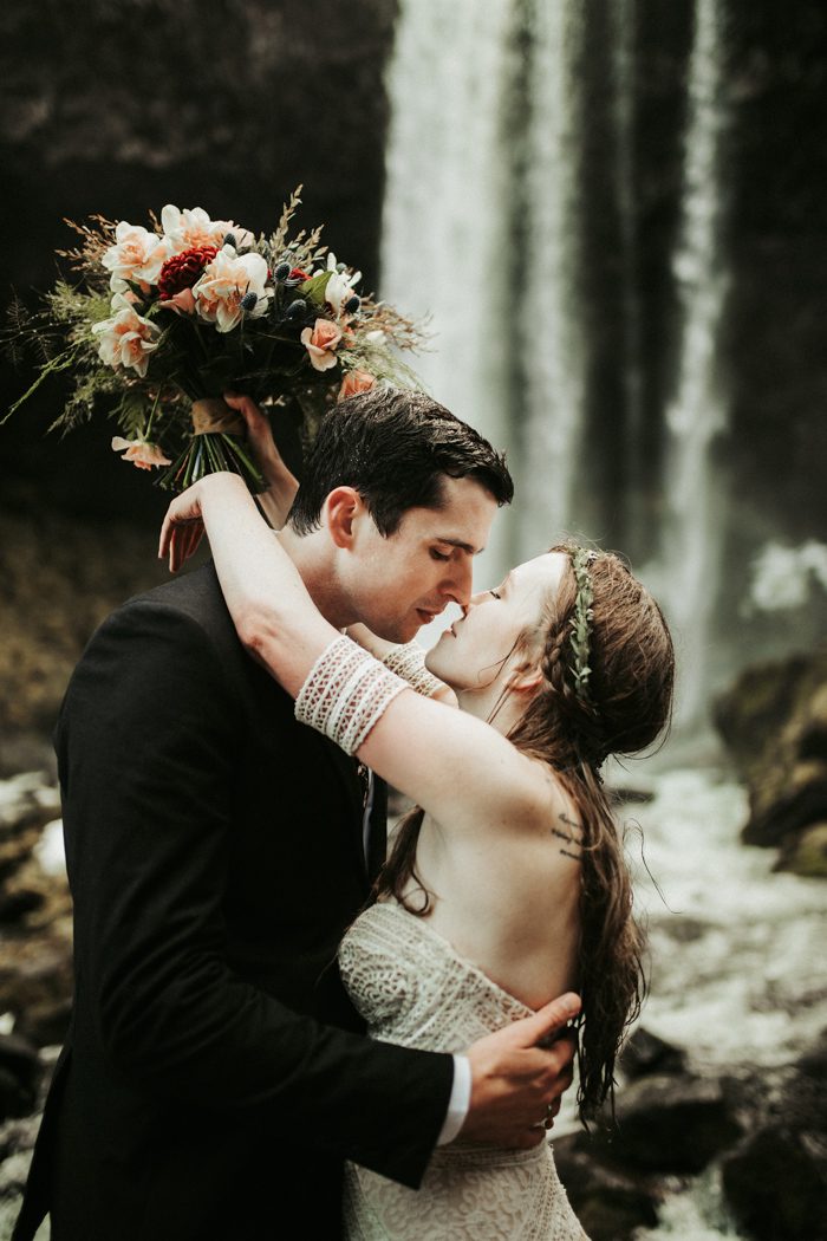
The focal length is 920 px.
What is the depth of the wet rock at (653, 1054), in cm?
430.1
